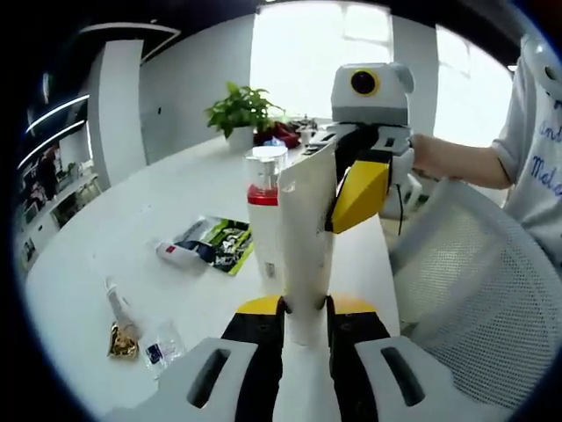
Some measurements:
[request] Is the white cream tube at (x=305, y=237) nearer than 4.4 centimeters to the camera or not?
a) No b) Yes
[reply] a) No
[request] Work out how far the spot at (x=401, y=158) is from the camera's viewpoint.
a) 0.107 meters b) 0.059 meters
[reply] a) 0.107 meters
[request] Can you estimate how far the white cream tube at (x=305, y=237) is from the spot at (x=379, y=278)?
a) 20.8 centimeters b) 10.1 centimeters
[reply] a) 20.8 centimeters
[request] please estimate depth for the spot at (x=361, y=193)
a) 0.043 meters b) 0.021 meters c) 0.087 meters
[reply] c) 0.087 meters
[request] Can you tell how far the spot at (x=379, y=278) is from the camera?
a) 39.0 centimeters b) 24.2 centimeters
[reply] b) 24.2 centimeters
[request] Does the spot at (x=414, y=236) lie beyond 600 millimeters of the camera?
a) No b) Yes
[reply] a) No
